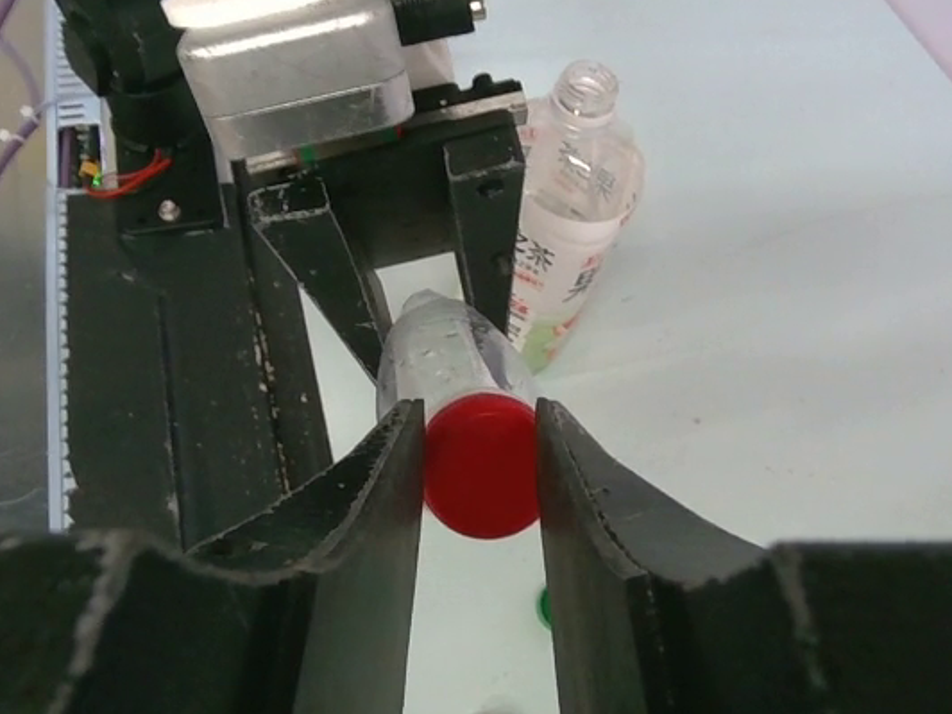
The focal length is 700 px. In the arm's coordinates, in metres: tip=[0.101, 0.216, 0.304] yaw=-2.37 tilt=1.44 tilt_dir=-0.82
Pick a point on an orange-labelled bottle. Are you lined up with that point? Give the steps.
Orange-labelled bottle: at (564, 228)
Spot straight below the gripper: (478, 410)
Offset right in the image ≈ 0.057 m
Offset up in the image ≈ 0.158 m
Image right, in the arm's axes = (cos(yaw), sin(yaw)) = (cos(-2.37), sin(-2.37)) = (-0.717, -0.697)
Image up, in the arm's axes = (-sin(yaw), cos(yaw)) = (0.697, -0.717)
Move = offset right × image right + offset up × image up = 0.057 × (-0.717, -0.697) + 0.158 × (0.697, -0.717) = (0.069, -0.153) m
New position = tip + move = (0.101, 0.216) + (0.069, -0.153) = (0.170, 0.063) m
Distance to move = √(0.069² + (-0.153)²) = 0.168 m
Lined up (within 0.02 m)? 0.168 ≥ 0.02, so no
